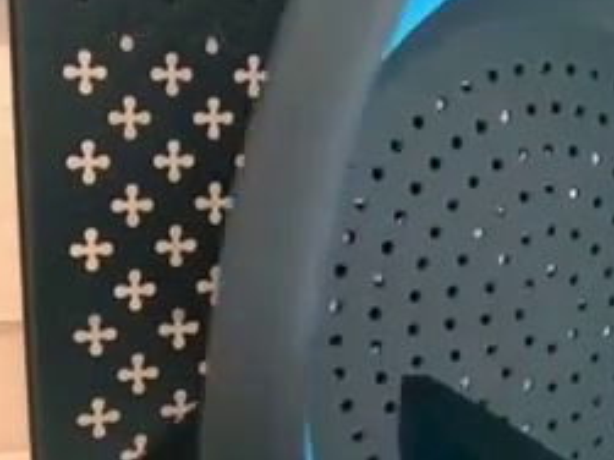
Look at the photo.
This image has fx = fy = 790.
From the camera's viewpoint, the closer of the bowl seen at (539, 258) and the spot at (429, 424) is the spot at (429, 424).
In the real scene, the bowl seen at (539, 258) and the spot at (429, 424) are separated by 8.9 cm, point to point.
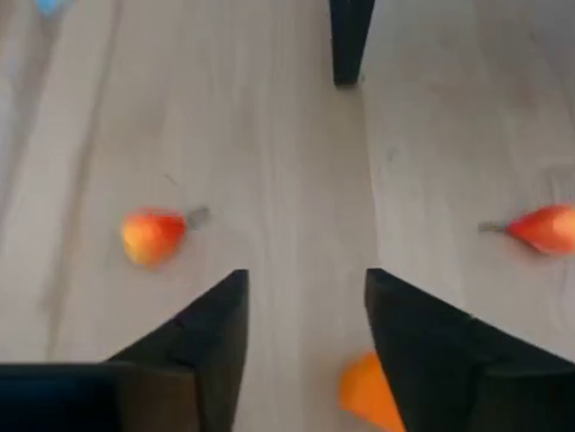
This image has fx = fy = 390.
From the camera's viewpoint, the closer of the spot at (358, 304) and the orange ball seen at (368, 391) is the orange ball seen at (368, 391).
In the real scene, the orange ball seen at (368, 391) and the spot at (262, 292) are separated by 7.9 cm, point to point.
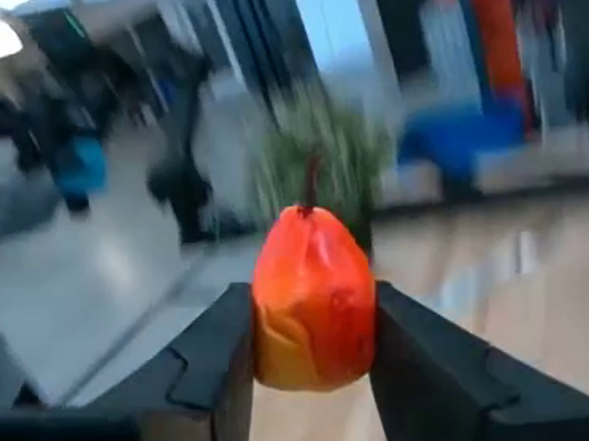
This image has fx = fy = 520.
From the camera's viewpoint, the closer of the spot at (469, 249) and the small orange-red fruit seen at (313, 305) is the small orange-red fruit seen at (313, 305).
In the real scene, the spot at (472, 329) and the small orange-red fruit seen at (313, 305) are separated by 41.6 cm, point to point.
